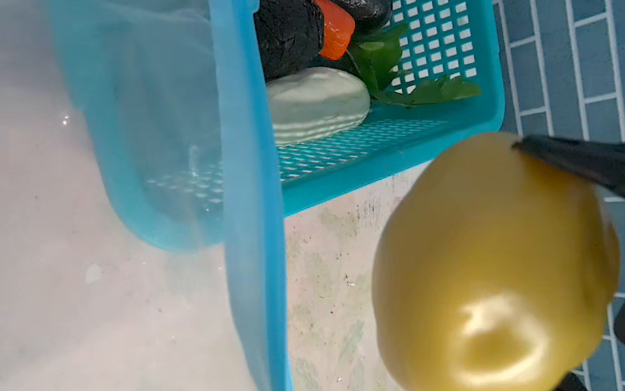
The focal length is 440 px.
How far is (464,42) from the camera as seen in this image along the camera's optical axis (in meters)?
0.395

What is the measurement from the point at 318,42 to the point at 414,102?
0.135 metres

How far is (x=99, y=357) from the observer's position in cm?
25.5

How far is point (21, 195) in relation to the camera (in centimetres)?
23.1

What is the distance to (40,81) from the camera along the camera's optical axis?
0.239m

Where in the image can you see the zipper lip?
(248, 180)

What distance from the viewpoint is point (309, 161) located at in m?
0.276

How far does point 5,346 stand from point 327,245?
0.245 m

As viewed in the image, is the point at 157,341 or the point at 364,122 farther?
the point at 364,122

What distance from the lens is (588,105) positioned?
610 millimetres

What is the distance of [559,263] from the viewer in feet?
0.383

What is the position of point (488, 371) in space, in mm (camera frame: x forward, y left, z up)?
(115, -45, -42)

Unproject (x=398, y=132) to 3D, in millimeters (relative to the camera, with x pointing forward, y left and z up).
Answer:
(353, -67, 46)

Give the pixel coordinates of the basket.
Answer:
(388,163)

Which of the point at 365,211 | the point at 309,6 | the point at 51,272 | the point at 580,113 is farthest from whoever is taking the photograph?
the point at 580,113

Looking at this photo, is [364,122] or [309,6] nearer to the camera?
[309,6]

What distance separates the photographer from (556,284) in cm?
11.6

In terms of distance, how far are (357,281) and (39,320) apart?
0.871 feet

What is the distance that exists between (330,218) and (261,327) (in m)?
0.283
